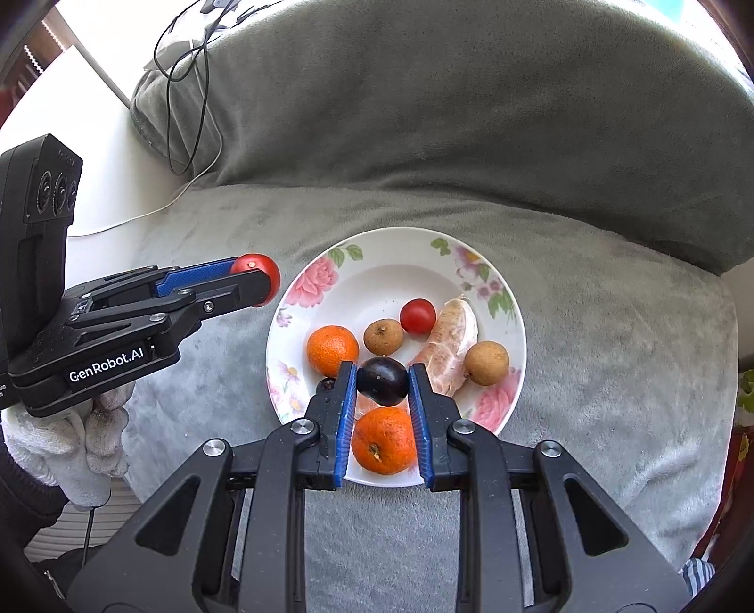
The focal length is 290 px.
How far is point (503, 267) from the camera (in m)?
0.21
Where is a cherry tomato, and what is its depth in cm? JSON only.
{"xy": [417, 316], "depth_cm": 19.3}
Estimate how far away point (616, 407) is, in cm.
14.7
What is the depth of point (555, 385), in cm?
16.9
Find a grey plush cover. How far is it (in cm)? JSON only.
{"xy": [582, 109], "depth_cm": 12.6}
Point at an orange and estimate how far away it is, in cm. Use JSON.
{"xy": [331, 345], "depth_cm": 18.6}
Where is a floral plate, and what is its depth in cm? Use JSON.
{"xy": [362, 282], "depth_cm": 22.4}
